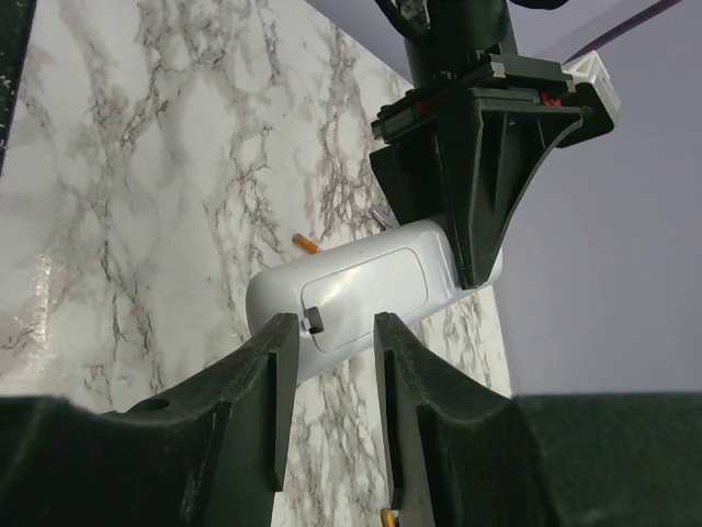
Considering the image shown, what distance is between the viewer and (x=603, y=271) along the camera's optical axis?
669mm

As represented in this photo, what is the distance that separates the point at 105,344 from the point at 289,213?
22.3 centimetres

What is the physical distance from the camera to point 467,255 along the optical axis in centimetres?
19.6

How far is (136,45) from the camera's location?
380 millimetres

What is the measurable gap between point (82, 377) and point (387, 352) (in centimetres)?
26.1

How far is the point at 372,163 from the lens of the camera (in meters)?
0.238

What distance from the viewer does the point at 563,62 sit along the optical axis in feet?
2.516

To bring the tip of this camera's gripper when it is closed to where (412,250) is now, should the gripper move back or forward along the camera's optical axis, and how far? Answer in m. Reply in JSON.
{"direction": "forward", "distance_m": 0.041}

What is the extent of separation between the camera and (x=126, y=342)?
304mm

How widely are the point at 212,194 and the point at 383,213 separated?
251 millimetres

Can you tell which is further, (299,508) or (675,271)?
(675,271)

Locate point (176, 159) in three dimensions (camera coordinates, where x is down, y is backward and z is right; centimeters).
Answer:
(-9.3, -37.7, -15.6)

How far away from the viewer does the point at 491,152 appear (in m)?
0.203

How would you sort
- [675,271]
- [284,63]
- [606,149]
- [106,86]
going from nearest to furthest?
[106,86] < [284,63] < [675,271] < [606,149]

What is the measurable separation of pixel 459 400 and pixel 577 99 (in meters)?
0.251

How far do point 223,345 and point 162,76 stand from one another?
0.824 ft

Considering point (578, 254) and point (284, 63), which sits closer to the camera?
point (284, 63)

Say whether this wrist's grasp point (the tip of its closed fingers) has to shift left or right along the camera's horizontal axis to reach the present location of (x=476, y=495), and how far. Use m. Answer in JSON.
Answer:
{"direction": "right", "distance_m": 0.018}

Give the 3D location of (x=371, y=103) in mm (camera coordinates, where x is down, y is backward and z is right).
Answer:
(-246, -653, 26)

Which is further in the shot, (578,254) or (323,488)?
(578,254)

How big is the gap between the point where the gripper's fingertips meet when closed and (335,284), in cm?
2.1

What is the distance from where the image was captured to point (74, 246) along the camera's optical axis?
0.297m

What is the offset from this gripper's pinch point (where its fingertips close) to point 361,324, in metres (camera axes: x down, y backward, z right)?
(0.003, -0.020, 0.009)

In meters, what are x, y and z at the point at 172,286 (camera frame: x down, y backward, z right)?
(0.016, -0.341, -0.144)

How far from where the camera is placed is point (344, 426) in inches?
16.94

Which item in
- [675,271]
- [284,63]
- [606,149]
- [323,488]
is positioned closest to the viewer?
[323,488]

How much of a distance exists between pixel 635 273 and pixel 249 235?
56.9cm
